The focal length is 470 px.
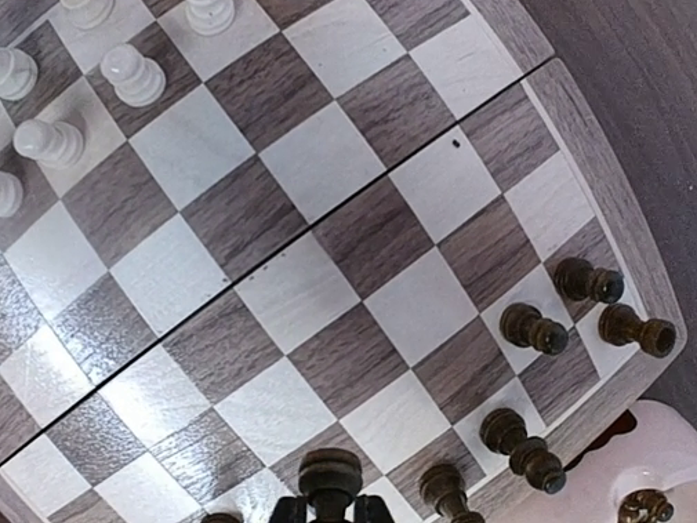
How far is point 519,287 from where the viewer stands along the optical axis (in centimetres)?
16.1

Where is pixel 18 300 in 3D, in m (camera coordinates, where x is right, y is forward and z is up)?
(-0.114, 0.134, -0.013)

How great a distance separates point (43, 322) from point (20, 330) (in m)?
0.011

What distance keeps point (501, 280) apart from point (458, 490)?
0.076 metres

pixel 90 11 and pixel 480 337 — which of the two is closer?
pixel 90 11

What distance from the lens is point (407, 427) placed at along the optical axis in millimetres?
159

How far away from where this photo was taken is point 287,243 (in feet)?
0.482

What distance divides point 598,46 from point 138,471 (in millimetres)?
267

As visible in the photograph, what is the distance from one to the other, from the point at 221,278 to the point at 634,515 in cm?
24.5

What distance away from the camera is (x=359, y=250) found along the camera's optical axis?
0.494 ft

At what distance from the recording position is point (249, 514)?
0.503ft

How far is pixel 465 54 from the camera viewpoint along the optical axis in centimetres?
15.0

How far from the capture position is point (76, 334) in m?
0.138

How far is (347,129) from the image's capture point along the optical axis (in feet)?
0.480

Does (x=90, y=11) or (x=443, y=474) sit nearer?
(x=90, y=11)

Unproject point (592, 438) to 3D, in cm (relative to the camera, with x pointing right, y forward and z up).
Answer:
(10.7, 17.5, -7.5)

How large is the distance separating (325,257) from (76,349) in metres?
0.091

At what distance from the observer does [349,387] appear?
0.506ft

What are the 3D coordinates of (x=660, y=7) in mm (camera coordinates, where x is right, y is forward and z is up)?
(172, 191, 138)

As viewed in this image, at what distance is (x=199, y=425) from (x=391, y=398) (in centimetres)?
6.7
